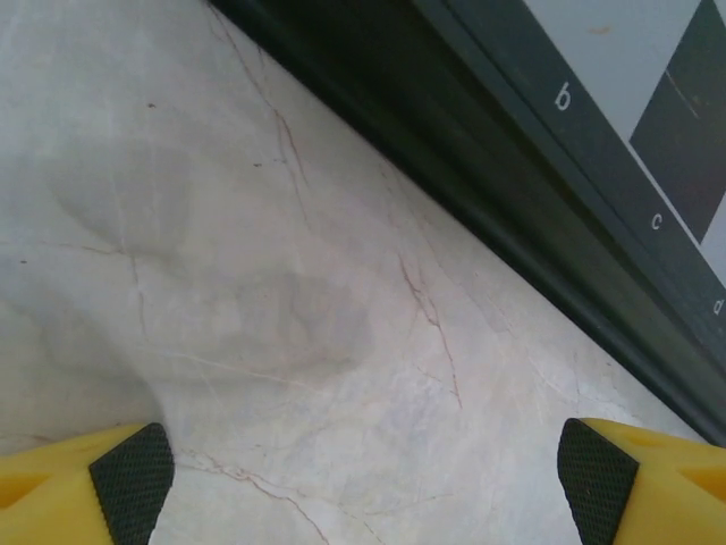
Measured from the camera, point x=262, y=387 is 4 in away.
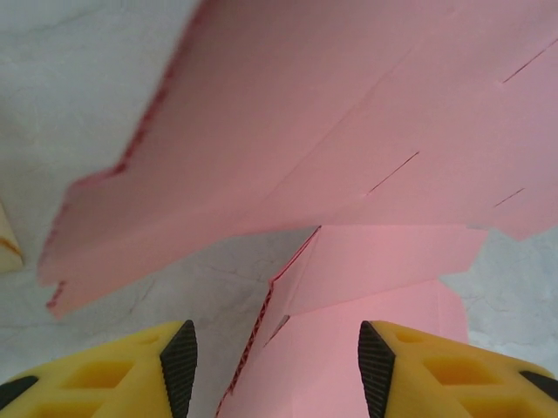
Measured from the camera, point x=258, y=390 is 7 in away.
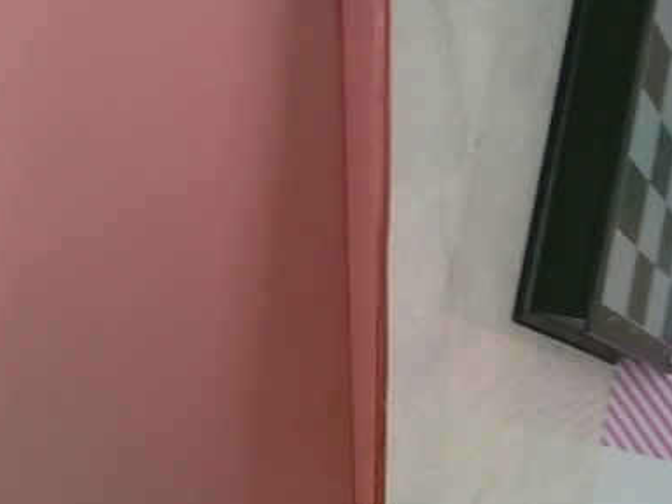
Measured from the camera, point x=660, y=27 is 15 in away.
